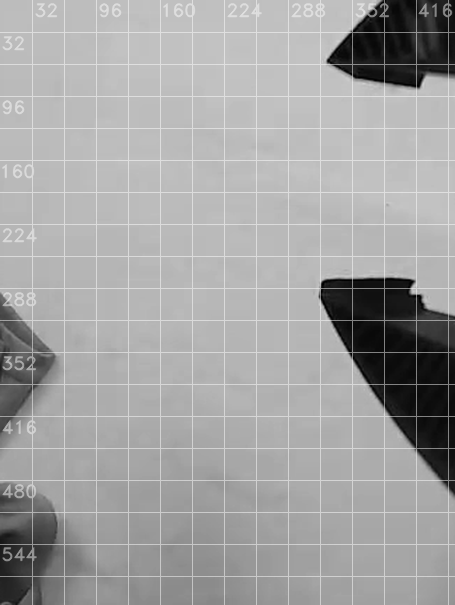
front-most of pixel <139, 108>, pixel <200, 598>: Pixel <200, 598>.
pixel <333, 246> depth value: 28.2 cm.
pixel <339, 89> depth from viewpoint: 30.0 cm.
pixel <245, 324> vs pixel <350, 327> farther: Pixel <245, 324>.
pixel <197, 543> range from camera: 26.6 cm.
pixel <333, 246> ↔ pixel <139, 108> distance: 12.8 cm.
